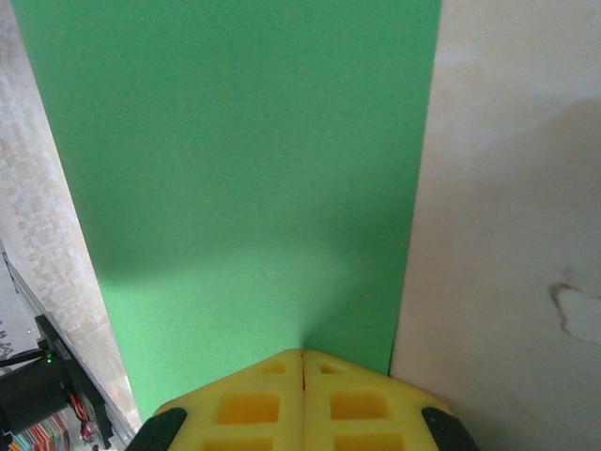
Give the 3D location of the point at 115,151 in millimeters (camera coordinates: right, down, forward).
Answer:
(-67, -28, 133)

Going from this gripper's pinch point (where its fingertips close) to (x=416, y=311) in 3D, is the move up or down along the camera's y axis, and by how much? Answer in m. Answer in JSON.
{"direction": "up", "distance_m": 0.021}

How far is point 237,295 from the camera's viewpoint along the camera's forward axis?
104 mm

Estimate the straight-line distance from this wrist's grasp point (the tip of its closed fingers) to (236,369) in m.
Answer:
0.033

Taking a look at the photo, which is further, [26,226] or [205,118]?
[26,226]

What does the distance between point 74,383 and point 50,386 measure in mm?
31

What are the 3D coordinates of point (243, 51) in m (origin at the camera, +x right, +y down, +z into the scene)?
(-0.011, -0.036, 0.074)

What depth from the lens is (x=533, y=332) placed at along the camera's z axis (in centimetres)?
5.3

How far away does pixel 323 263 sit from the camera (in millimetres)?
78

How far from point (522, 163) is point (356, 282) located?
0.120 feet

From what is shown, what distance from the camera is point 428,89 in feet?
0.172

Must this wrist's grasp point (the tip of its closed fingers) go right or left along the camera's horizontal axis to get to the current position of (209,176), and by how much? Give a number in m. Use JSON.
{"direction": "left", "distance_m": 0.024}

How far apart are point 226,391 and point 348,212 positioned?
0.041 meters

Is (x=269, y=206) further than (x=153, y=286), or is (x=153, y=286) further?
(x=153, y=286)

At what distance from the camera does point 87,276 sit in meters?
0.232

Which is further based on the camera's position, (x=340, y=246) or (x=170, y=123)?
(x=170, y=123)

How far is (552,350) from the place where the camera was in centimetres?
5.2

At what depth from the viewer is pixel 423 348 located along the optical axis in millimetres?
67

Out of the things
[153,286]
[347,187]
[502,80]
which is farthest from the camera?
[153,286]

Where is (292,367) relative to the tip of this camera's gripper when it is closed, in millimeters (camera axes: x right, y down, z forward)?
(-2, -6, -14)

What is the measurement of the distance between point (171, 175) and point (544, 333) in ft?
0.324

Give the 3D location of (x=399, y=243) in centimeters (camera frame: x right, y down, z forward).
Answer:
(1.7, 0.2, 6.4)

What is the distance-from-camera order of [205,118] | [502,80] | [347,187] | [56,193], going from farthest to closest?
1. [56,193]
2. [205,118]
3. [347,187]
4. [502,80]

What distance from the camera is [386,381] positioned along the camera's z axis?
0.073 metres

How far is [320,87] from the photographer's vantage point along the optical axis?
6.4 cm

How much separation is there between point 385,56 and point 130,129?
3.72 inches
